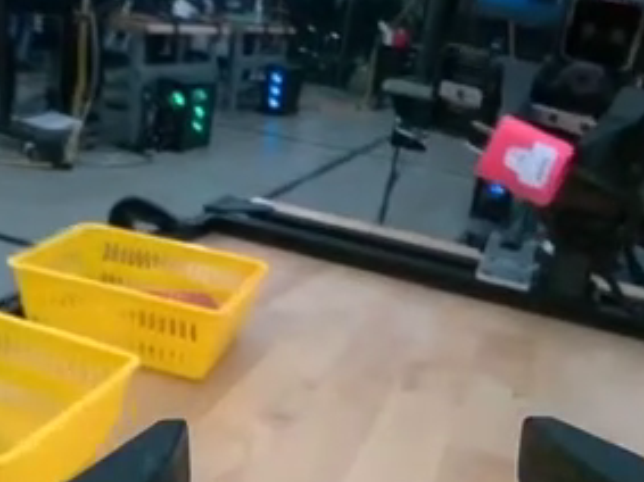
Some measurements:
### Depth estimate for the surface at <178, 92>, please. In centimeters, please.
467

### depth check: the surface at <306, 10> vs the surface at <299, 467>, which is farther
surface at <306, 10>

### The surface at <246, 314> — depth in centimeters?
59

### What's the distance between the surface at <110, 21> and the surface at <556, 237> in centimeters?
424

### Distance of the surface at <42, 32> from camera < 900 centimetres? True or false?
true

